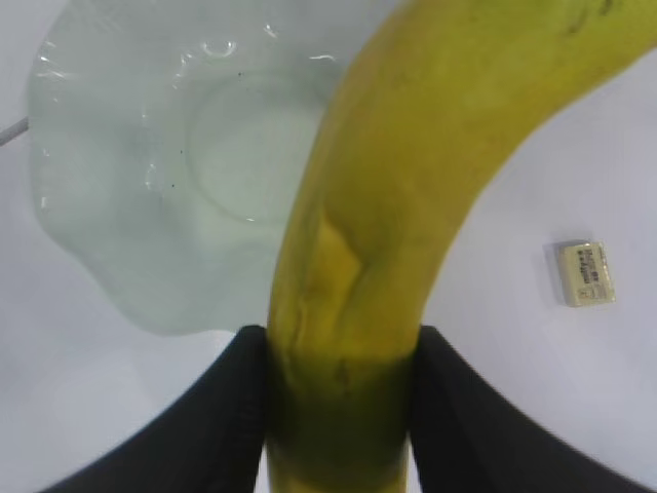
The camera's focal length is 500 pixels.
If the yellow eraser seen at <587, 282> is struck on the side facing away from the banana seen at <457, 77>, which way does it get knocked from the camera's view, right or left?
left

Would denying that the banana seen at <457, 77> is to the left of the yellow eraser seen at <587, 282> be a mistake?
yes

